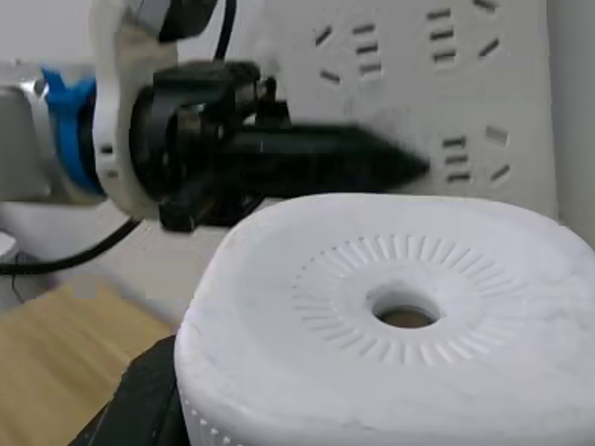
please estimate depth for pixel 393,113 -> Its depth is about 21.4 cm.
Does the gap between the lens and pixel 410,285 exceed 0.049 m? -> Yes
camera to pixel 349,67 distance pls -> That's 21.4 cm.
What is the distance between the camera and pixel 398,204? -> Maybe 9.4 cm.
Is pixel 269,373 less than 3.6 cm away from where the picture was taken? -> No
